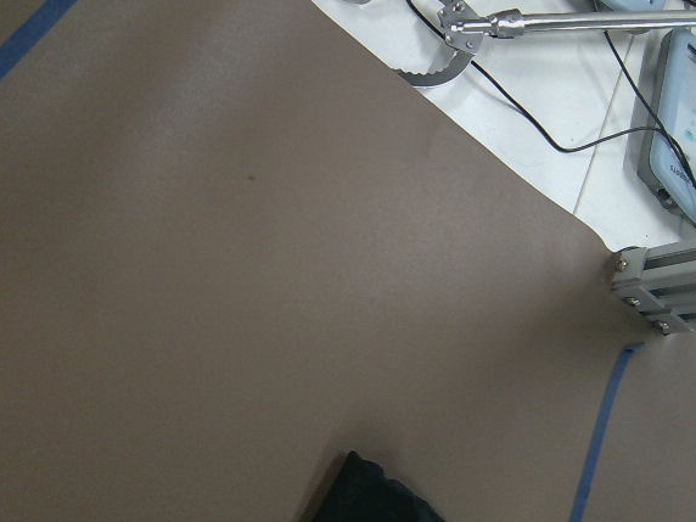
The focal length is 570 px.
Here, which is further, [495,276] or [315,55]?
[495,276]

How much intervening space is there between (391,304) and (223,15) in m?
0.184

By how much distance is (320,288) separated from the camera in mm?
304

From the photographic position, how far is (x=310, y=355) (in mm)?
294

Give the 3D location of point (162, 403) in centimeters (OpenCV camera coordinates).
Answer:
(-8.4, 6.5, 25.8)

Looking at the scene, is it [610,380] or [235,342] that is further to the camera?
[610,380]

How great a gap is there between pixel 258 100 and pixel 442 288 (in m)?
0.151

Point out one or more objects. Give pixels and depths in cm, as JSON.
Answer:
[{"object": "aluminium post", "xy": [679, 282], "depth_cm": 35.7}]

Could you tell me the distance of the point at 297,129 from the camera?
0.315 meters

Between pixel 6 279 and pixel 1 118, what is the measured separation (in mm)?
72

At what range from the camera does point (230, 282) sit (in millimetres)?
283

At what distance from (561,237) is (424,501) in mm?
199

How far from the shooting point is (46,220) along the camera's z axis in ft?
0.822

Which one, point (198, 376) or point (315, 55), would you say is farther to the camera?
point (315, 55)

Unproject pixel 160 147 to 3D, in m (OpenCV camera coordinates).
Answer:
(-0.093, -0.056, 0.279)

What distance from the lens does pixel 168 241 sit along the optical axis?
0.273 meters

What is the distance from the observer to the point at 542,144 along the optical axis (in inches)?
21.70

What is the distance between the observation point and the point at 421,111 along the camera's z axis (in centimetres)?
35.7
